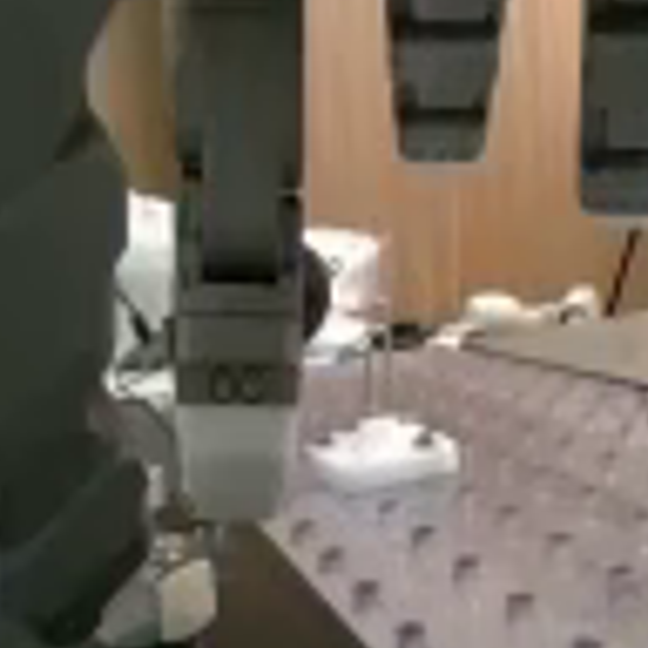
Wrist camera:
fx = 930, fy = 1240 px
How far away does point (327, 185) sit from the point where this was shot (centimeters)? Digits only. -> 269.5
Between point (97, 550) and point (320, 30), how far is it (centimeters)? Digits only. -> 265.6
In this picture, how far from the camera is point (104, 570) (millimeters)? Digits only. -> 101
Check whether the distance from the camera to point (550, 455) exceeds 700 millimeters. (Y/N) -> N
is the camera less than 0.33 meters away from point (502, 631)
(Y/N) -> Y
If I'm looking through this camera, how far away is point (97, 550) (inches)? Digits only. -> 3.9
